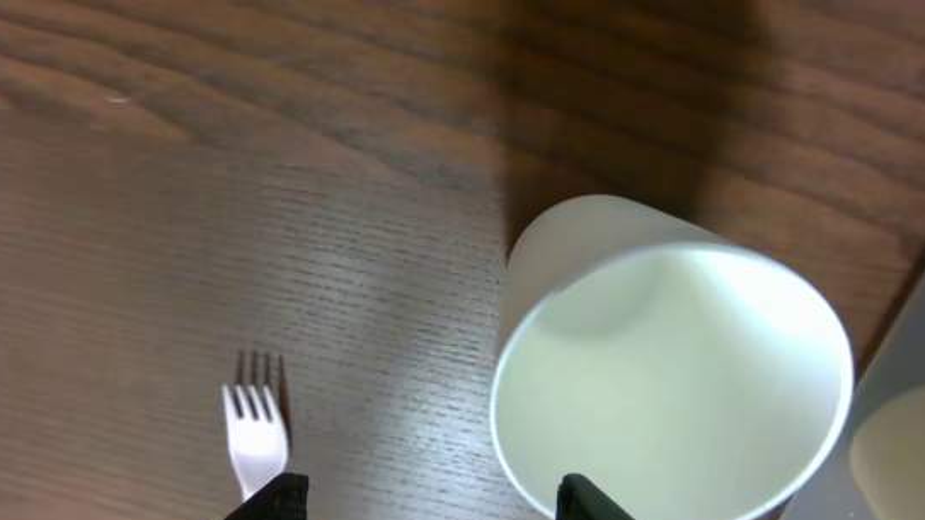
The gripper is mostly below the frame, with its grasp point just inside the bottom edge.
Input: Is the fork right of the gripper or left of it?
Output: left
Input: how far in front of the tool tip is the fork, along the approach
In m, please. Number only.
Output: 0.112
